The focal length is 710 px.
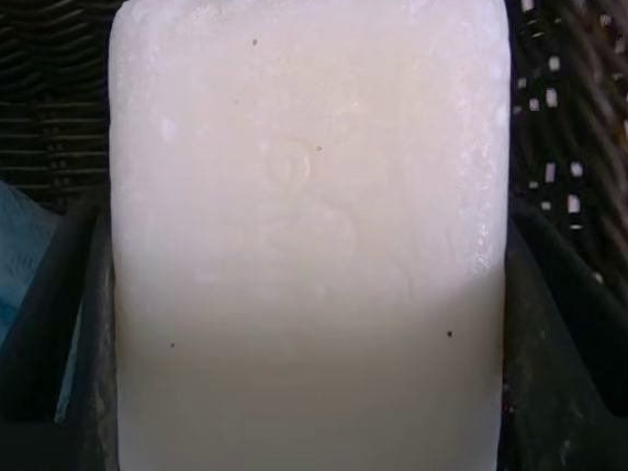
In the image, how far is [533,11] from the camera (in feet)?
0.54

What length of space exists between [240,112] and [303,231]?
21 mm

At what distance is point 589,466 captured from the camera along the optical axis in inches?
3.47

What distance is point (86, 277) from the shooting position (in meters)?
0.11

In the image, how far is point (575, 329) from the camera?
10.5 cm

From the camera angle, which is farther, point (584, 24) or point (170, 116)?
point (584, 24)

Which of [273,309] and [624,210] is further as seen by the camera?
[624,210]

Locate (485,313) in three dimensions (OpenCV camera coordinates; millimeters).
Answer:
(27, 12, 116)

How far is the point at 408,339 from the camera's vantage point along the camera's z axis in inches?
4.48

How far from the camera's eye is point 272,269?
4.36 inches

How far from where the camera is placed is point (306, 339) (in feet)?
0.37

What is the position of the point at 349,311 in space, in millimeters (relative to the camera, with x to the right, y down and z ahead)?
(5, 12, 112)

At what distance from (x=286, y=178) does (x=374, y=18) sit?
0.091 feet

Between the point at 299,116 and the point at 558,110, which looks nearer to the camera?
the point at 299,116

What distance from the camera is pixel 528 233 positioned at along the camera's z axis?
12.1 centimetres

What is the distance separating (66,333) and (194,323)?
0.02m

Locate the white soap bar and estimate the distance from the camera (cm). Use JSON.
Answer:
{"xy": [311, 247], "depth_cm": 11.1}
